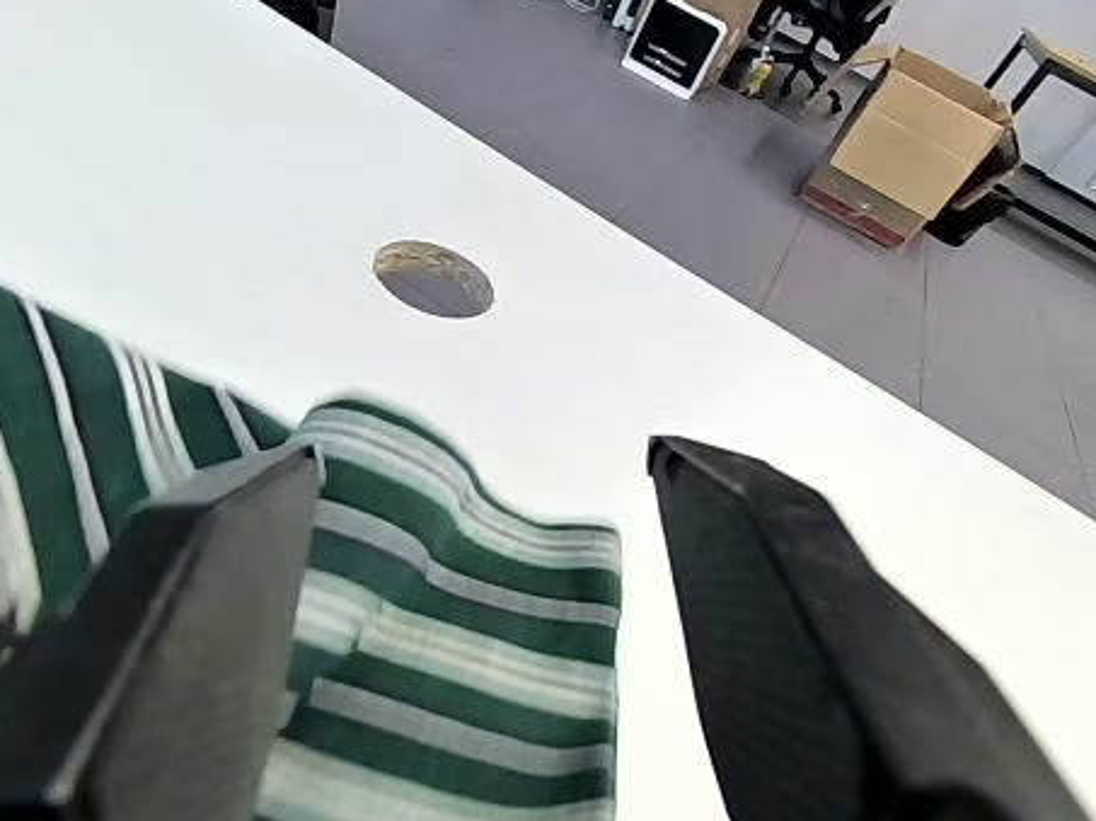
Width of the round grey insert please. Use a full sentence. The estimated width of the round grey insert is 2.0 inches.
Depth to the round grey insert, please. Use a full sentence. The distance between the camera and the round grey insert comes out to 11.9 inches.
